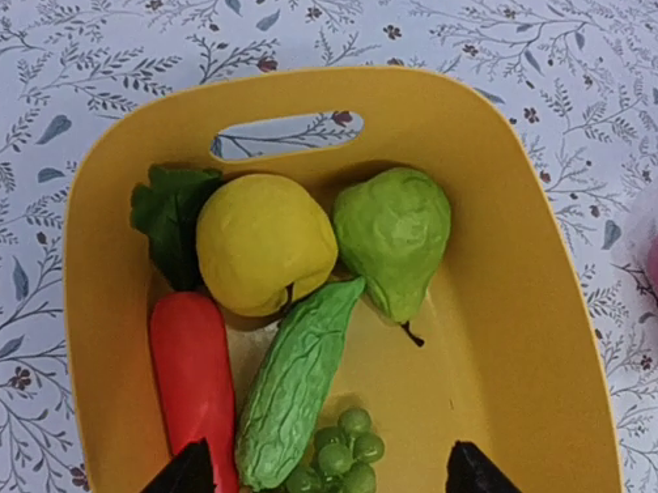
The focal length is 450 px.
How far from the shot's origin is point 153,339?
225mm

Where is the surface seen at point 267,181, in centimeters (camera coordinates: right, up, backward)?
(-3.2, 3.4, -22.8)

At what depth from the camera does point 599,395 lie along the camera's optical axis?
0.549 feet

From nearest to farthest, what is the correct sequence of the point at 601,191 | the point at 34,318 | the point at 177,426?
the point at 177,426 → the point at 34,318 → the point at 601,191

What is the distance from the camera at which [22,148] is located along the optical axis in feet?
0.918

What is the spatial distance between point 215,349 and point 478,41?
34.8cm

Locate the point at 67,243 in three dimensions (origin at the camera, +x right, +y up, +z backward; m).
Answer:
(-0.100, 0.001, -0.151)

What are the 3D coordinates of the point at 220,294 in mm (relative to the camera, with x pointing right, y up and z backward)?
(-55, -24, -219)

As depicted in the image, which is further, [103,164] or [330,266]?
[330,266]

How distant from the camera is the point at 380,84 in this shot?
204mm

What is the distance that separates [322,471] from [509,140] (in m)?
0.203

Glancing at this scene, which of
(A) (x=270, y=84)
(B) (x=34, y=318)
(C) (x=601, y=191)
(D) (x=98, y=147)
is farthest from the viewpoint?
(C) (x=601, y=191)

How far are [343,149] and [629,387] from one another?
0.293 metres

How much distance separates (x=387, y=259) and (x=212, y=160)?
4.23 inches

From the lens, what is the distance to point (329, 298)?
0.795 feet

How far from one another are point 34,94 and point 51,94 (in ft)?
0.055

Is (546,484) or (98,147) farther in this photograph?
(546,484)

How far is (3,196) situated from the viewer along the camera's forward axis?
0.876 ft

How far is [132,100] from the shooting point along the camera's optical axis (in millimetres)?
303

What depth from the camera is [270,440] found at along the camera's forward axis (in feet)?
0.694

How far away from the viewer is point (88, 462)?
0.425 feet

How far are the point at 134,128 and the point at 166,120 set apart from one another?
0.052 feet
